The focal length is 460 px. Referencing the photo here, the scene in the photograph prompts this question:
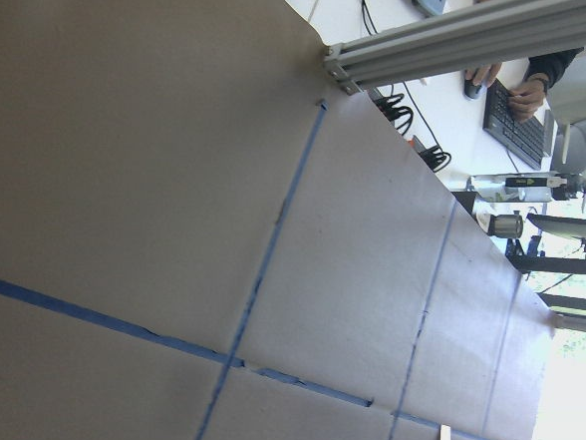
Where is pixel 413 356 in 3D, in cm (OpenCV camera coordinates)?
(20.3, 23.2, 78.7)

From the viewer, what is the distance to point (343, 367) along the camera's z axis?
646 millimetres

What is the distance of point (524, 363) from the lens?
1214mm

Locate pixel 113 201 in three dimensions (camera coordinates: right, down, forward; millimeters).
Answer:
(-156, -16, 399)

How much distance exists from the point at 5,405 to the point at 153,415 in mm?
133

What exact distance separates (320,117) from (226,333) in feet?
0.954

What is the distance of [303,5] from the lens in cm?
70.9

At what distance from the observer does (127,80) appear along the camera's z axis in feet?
1.328

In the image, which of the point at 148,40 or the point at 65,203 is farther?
the point at 148,40

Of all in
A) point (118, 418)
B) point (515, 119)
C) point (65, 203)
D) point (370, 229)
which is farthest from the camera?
point (515, 119)

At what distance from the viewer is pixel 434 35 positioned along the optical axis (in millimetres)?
498

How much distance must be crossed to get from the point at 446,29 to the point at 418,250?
0.390m

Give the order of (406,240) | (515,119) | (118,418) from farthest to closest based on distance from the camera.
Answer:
1. (515,119)
2. (406,240)
3. (118,418)

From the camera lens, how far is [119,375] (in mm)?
407

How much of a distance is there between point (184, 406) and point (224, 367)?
57 mm

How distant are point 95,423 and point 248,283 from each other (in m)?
0.200

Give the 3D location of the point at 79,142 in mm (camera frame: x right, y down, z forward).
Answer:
(-175, -64, 377)

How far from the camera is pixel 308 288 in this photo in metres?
0.586

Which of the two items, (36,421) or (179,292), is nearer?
(36,421)

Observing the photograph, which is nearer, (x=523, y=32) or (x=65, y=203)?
(x=65, y=203)

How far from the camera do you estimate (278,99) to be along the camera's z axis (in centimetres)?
53.7

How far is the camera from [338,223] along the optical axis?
0.625 meters

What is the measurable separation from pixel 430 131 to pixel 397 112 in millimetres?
219
